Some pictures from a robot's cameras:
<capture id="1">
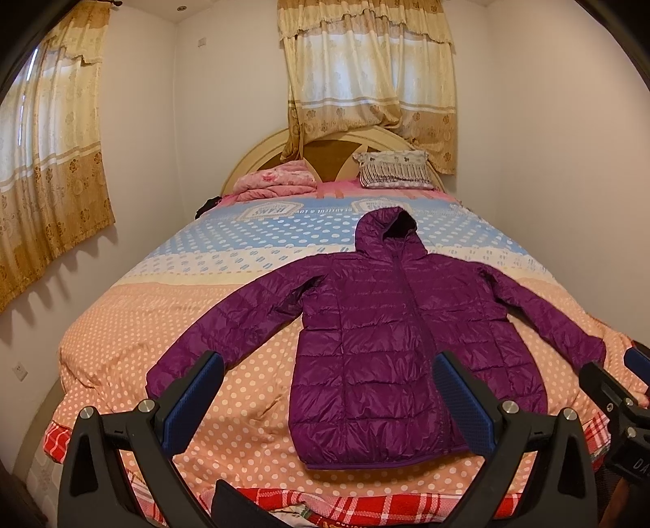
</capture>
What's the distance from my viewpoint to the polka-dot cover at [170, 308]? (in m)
0.56 metres
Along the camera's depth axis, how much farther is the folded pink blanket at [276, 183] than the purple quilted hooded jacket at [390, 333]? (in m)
1.16 metres
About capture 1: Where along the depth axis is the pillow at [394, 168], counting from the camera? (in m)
1.72 metres
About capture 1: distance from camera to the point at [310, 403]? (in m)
0.32 metres
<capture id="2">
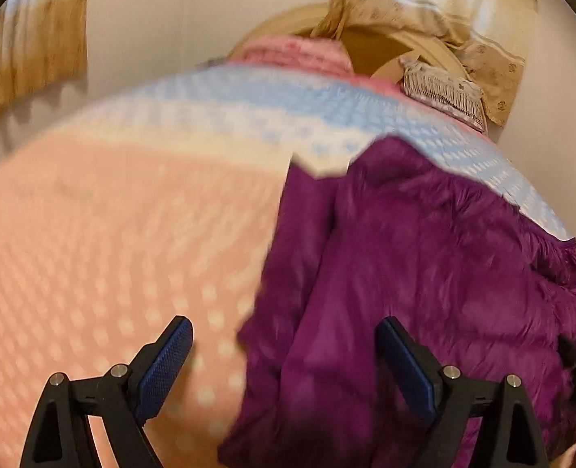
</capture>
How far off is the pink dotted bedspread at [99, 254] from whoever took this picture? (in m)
0.15 metres
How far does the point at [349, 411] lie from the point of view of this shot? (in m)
0.08 metres
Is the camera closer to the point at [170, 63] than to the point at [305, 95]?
no
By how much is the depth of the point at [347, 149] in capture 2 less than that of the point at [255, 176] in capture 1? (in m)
1.24 metres
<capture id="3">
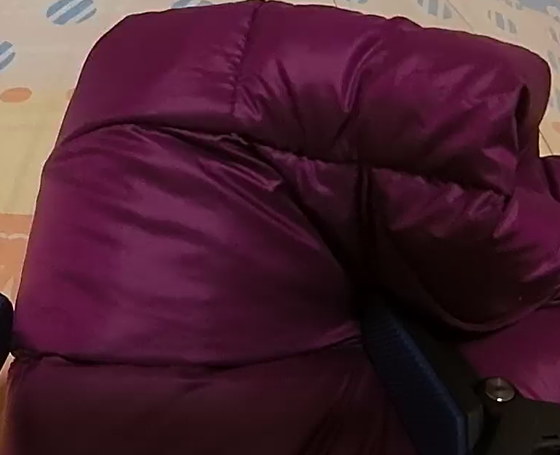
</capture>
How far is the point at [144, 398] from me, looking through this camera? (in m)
0.09 metres
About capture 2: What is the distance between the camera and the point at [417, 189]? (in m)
0.19 metres
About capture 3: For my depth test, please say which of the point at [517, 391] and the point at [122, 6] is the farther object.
the point at [122, 6]
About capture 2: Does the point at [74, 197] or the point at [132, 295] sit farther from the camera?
the point at [74, 197]
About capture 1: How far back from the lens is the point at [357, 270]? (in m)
0.63 metres
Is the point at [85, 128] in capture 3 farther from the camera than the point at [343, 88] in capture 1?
no
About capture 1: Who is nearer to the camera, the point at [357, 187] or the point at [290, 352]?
the point at [290, 352]
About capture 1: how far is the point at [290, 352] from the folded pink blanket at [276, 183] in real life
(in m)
1.43 metres
